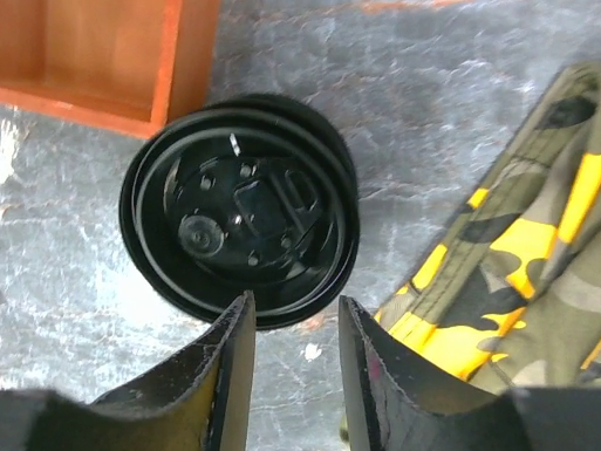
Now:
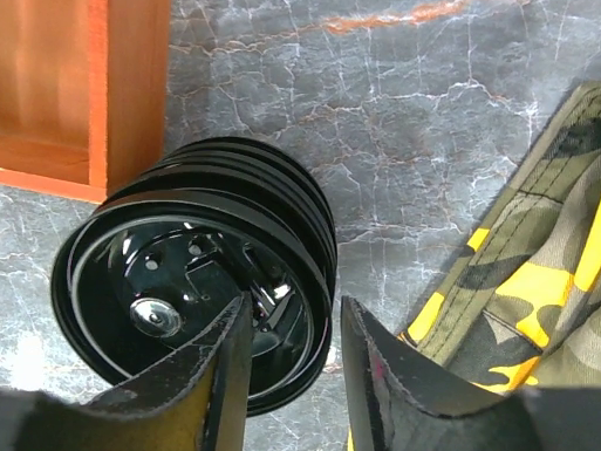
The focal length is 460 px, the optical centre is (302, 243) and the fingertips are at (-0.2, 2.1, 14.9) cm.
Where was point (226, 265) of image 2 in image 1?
[271, 186]
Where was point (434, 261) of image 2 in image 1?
[438, 218]
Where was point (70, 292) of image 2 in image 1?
[134, 206]
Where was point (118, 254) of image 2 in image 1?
[175, 176]
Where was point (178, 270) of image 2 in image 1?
[227, 190]
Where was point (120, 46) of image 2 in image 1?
[189, 4]
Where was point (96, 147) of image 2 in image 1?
[161, 87]
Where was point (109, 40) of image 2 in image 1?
out of view
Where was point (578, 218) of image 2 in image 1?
[562, 181]
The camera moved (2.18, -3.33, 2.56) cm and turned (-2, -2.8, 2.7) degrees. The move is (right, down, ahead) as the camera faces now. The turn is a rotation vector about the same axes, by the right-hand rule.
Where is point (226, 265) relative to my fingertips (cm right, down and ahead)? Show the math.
Same point in image 1: (271, 186)
Lens distortion: small
With the camera's turn undone = (271, 186) rotated by (2, 2.8, -2.7) degrees = (290, 171)
Disparity in y = 171 − 265 = -94 px
Pixels from centre = 171 − 243 = -72 px
Depth = (focal length × move down − pixels from centre × move ahead) ÷ disparity = (460 × (-3.33) − (-72) × 2.56) ÷ (-94) = (-1531.8 − (-184.32)) ÷ (-94) = -1347.48 ÷ (-94) = 14.3 cm
Right of the camera = (x − centre x) × depth ÷ focal length = (226 − 302) × 14.3 ÷ 460 = -2.4 cm
Down from the camera = (y − centre y) × depth ÷ focal length = (265 − 243) × 14.3 ÷ 460 = 0.7 cm
Offset = (right, down, depth) − fingertips = (-2.4, 0.7, 14.3) − (-0.2, 2.1, 14.9) = (-2.2, -1.4, -0.6) cm
Is that point where the fingertips would close? maybe
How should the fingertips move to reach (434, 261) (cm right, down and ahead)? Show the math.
Same point in image 1: (438, 218)
Lens distortion: small
With the camera's turn undone = (438, 218) rotated by (2, 2.8, -2.7) degrees = (461, 194)
Disparity in y = 194 − 261 = -67 px
Pixels from centre = 194 − 243 = -49 px
Depth = (focal length × move down − pixels from centre × move ahead) ÷ disparity = (460 × (-3.33) − (-49) × 2.56) ÷ (-67) = (-1531.8 − (-125.44)) ÷ (-67) = -1406.36 ÷ (-67) = 21.0 cm
Right of the camera = (x − centre x) × depth ÷ focal length = (434 − 302) × 21.0 ÷ 460 = 6.0 cm
Down from the camera = (y − centre y) × depth ÷ focal length = (261 − 243) × 21.0 ÷ 460 = 0.8 cm
Offset = (right, down, depth) − fingertips = (6.0, 0.8, 21.0) − (-0.2, 2.1, 14.9) = (6.2, -1.3, 6.1) cm
Is that point where the fingertips would close? no
